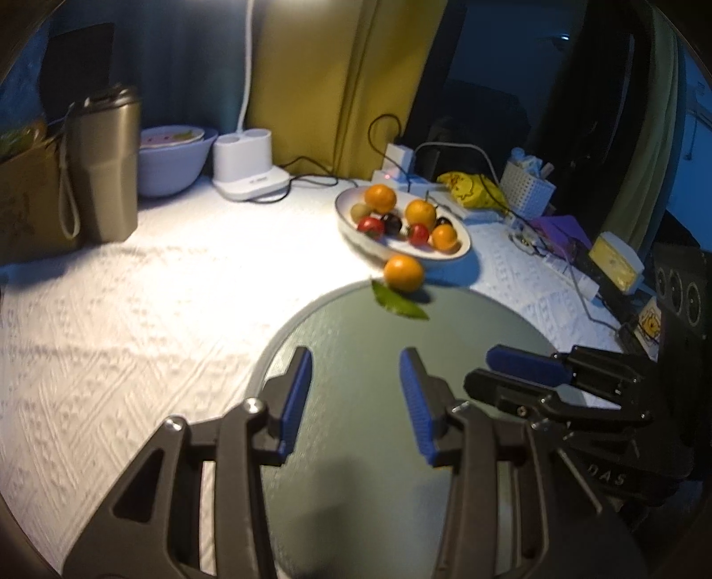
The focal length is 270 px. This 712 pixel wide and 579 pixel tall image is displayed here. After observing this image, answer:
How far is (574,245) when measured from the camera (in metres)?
0.397

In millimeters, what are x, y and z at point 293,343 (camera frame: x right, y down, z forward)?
(-44, 39, 189)

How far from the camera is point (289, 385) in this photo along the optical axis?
8.6cm

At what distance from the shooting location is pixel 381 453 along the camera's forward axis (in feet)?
0.468

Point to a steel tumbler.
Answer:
[104, 164]

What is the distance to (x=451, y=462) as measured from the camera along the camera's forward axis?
0.063 metres

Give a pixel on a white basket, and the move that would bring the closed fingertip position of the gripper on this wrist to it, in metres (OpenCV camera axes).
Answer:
(529, 187), offset (0.363, -0.244, 0.322)

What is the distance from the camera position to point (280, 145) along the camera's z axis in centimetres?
38.9

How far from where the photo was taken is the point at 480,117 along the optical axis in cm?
51.3

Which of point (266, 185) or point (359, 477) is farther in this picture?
point (266, 185)

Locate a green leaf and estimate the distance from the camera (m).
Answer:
[398, 305], 0.240 m

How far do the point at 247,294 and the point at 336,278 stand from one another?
0.085 m

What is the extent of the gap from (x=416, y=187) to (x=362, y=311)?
314 millimetres

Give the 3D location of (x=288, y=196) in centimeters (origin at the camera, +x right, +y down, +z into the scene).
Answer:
(-9.4, -13.2, 36.7)

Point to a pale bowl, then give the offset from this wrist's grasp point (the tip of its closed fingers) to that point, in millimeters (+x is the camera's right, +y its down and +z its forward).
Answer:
[174, 164], offset (-219, -186, 125)

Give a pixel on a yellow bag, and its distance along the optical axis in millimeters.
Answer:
(467, 191), 428 millimeters

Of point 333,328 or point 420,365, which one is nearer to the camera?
point 420,365

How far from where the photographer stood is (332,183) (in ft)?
1.436

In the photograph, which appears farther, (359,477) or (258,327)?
(258,327)

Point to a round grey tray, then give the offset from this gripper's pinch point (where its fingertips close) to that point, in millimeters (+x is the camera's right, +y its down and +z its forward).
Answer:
(337, 338), offset (-12, 2, 72)

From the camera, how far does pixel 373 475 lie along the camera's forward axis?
0.429ft

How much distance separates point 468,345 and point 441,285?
0.079 metres

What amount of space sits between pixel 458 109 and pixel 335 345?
22.88 inches
